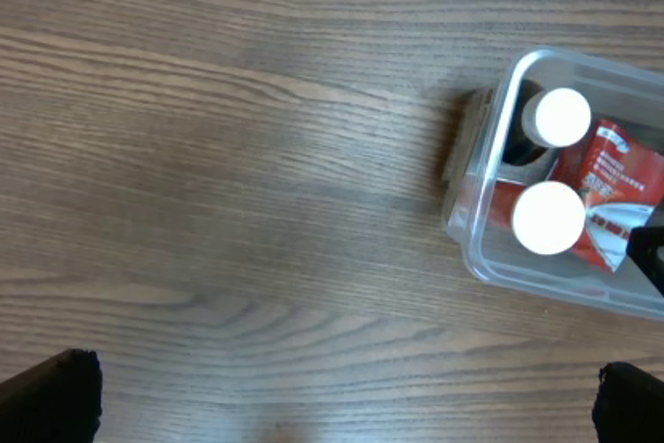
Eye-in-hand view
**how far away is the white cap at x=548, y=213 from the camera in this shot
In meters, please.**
0.24m.

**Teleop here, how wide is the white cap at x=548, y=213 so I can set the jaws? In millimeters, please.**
34mm.

